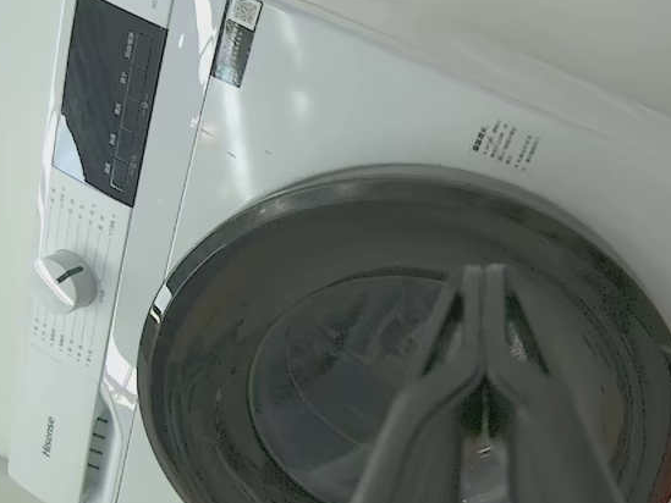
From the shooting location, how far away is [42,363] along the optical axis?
0.667 m

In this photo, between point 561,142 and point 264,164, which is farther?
point 264,164

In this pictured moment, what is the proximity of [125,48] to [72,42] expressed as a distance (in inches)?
1.73

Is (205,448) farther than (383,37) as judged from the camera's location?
Yes

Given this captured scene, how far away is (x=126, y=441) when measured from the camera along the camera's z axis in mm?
666

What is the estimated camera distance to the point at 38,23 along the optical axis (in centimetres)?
116.7

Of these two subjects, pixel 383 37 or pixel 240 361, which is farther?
pixel 240 361

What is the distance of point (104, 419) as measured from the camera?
0.663m

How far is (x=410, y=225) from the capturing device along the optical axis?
1.475 ft

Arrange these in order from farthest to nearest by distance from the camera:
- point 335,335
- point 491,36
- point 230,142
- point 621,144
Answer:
point 491,36
point 335,335
point 230,142
point 621,144

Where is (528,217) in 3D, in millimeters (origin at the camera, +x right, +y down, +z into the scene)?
(137, -25, 418)

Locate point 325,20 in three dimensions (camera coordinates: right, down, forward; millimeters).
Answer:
(-7, -168, 448)

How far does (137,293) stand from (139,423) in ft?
0.481

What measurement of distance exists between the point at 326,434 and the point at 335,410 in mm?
32

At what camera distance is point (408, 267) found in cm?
48.7

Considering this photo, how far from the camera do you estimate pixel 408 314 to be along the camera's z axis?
55.1cm

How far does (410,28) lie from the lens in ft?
1.935

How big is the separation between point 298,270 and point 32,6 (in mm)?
925

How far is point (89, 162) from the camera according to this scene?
0.554m

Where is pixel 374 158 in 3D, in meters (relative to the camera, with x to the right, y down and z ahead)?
(0.030, -0.073, 0.476)

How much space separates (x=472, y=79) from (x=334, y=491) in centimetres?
44.9

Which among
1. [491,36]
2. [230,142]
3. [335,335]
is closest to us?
[230,142]

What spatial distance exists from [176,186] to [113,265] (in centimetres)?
10.7
